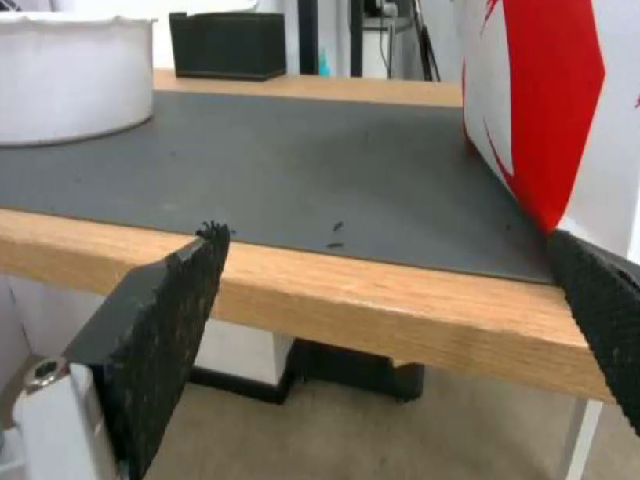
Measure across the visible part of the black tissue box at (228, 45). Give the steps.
Actual span ≈ 22.7 cm
Edge pixels: (172, 45), (285, 45)
Span in pixels = 285 - 172 = 113 px
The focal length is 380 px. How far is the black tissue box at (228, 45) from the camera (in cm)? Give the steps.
Distance from the camera = focal length × actual span / span in pixels = 380 × 22.7 / 113 = 76.3 cm
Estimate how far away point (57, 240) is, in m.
0.271
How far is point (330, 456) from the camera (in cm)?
108.8
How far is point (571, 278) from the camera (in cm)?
11.4
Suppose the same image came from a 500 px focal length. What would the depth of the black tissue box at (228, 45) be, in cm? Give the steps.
Distance from the camera = focal length × actual span / span in pixels = 500 × 22.7 / 113 = 100.4 cm
